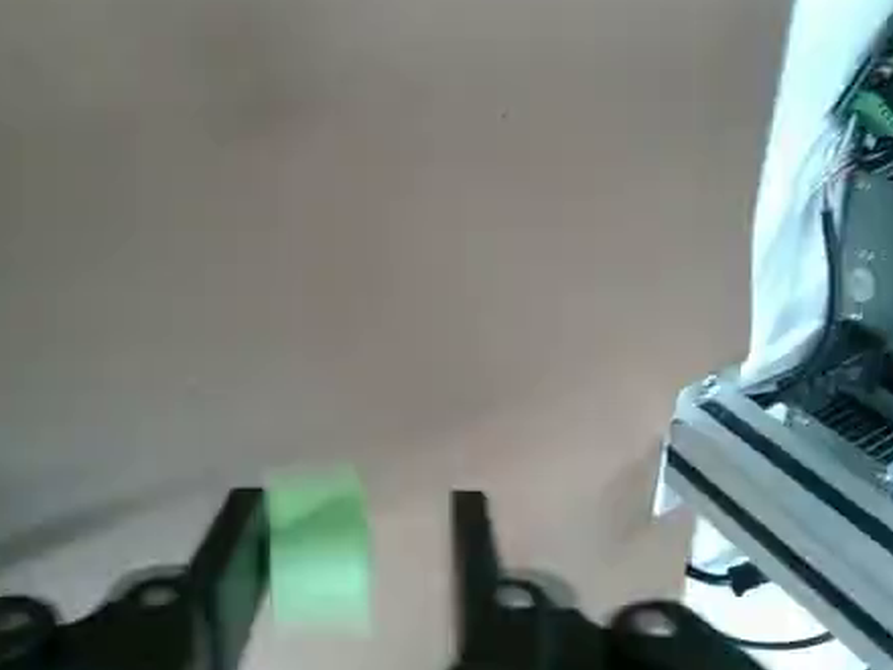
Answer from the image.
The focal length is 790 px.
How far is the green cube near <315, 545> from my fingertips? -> 1.0 centimetres
